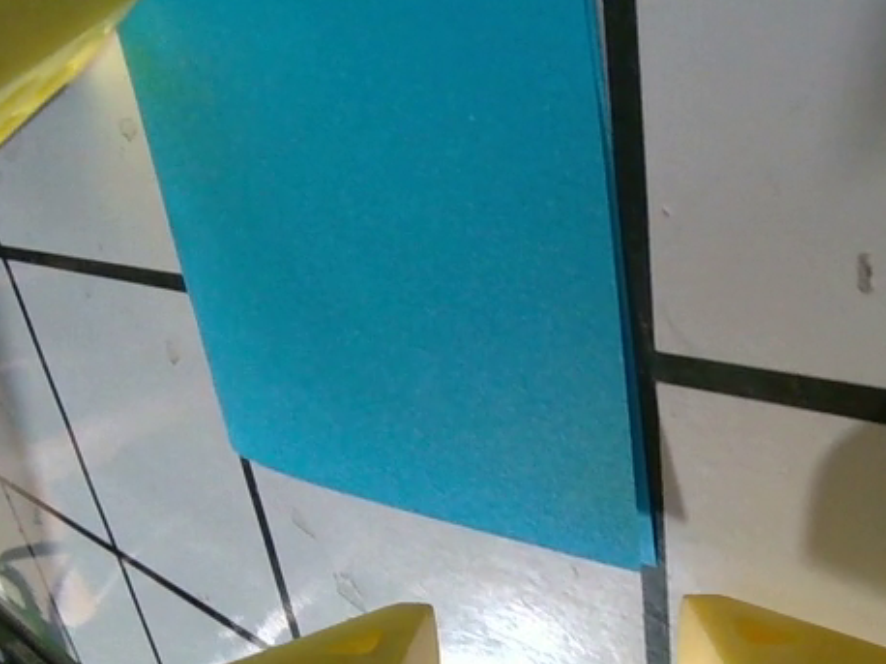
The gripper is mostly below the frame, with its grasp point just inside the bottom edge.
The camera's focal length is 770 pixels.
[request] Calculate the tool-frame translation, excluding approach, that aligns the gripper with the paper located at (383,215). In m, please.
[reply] The alignment correction needed for the paper located at (383,215) in the end effector's frame is 0.024 metres left and 0.042 metres up.
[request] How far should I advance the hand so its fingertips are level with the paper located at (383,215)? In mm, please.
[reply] Moving straight along its axis, the tool tip reaches the level of the paper located at (383,215) after 39 millimetres.
